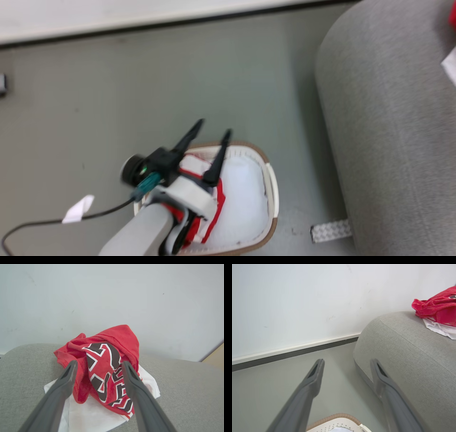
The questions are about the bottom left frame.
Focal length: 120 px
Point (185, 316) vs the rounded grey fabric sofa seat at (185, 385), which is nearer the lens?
The rounded grey fabric sofa seat at (185, 385)
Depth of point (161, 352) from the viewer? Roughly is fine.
77 cm
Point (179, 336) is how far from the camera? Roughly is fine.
72 cm
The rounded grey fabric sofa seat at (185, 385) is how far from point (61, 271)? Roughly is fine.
53 cm
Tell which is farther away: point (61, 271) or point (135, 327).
Point (135, 327)
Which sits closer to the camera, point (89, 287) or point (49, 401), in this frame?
Point (49, 401)
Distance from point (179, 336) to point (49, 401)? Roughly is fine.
80 cm
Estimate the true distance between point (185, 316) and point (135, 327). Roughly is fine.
27 cm
